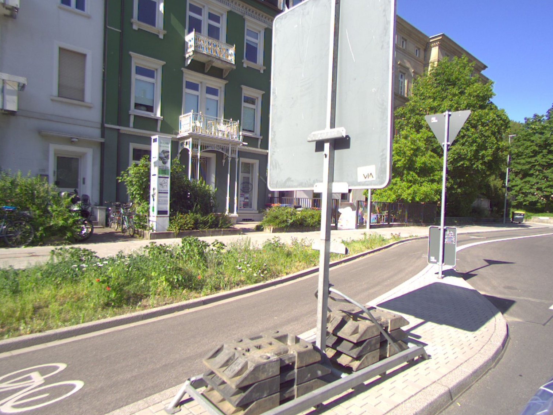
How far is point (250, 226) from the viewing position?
17721 mm

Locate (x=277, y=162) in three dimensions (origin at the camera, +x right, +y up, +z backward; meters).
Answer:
(0.00, 0.40, -3.39)

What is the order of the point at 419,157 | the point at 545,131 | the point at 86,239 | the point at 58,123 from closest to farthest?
the point at 86,239
the point at 58,123
the point at 419,157
the point at 545,131

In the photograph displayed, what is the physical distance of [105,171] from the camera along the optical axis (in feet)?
50.6

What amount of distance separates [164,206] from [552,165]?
52.2 meters

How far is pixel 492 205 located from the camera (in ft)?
130

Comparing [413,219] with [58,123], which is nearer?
[58,123]

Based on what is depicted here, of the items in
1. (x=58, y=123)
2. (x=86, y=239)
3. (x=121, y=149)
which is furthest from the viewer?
(x=121, y=149)

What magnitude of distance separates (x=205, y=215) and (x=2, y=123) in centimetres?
811

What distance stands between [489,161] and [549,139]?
2419 centimetres

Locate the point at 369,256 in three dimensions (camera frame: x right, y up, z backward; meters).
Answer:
(2.67, -1.37, -10.53)

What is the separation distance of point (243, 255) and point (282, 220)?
818 centimetres

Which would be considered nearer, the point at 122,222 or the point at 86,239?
the point at 86,239

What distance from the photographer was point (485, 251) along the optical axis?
42.1 ft

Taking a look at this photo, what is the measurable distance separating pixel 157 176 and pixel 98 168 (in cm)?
455

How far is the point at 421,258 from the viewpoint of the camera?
34.2ft

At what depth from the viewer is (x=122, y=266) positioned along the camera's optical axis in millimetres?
5841

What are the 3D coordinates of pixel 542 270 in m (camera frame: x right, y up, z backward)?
(6.59, -1.50, -9.29)

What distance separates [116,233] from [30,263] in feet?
18.9

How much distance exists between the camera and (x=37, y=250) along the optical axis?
8.90 metres

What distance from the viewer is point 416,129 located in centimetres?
2832

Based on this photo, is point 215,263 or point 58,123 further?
point 58,123

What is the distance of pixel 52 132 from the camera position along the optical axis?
539 inches
